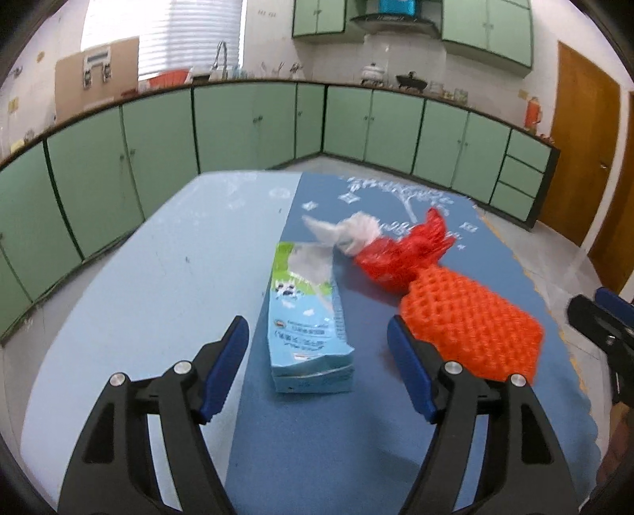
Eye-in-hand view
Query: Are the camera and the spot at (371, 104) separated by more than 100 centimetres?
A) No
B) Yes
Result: B
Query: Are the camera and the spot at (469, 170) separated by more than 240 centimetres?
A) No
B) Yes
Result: A
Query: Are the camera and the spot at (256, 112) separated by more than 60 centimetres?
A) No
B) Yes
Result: B
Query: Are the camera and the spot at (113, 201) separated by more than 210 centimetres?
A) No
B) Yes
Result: A
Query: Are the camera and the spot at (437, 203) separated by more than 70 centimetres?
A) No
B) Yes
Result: A
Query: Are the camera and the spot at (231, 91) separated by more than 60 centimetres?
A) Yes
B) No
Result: A
